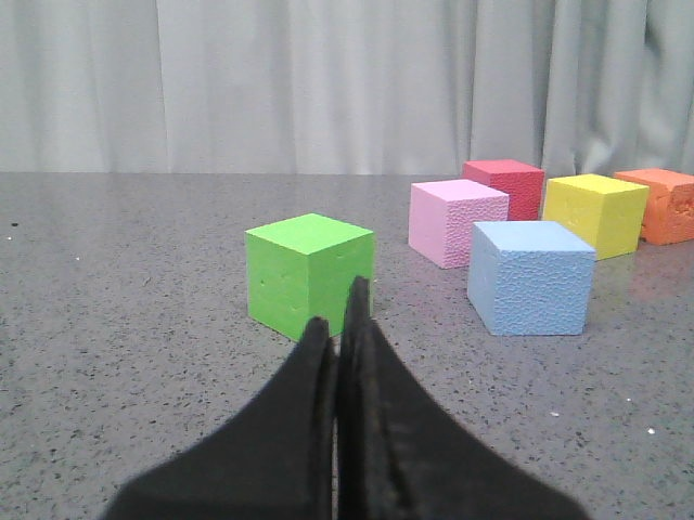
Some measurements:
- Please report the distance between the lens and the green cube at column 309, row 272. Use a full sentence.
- Measured from the camera, the green cube at column 309, row 272 is 12.1 in away.
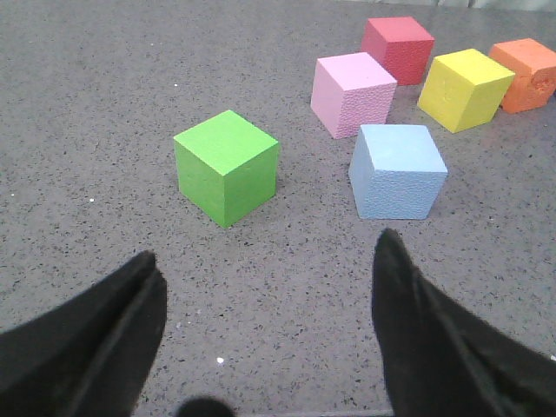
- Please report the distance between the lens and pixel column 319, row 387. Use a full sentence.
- Measured from the camera, pixel column 319, row 387 is 10.6 in away.
